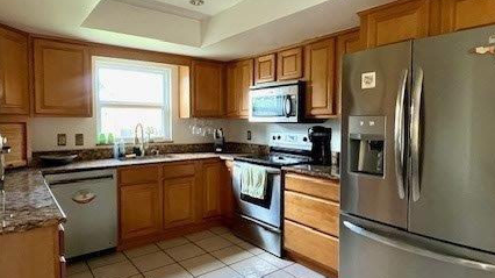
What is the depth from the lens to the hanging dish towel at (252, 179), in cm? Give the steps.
Edge pixels: (254, 164), (254, 198)
Real size parallel to the image plane ≈ 35.7 cm
Apparent size = 198 - 164 = 34 px
Focal length ≈ 310 px
Distance = focal length × real size / apparent size = 310 × 35.7 / 34 = 325.5 cm
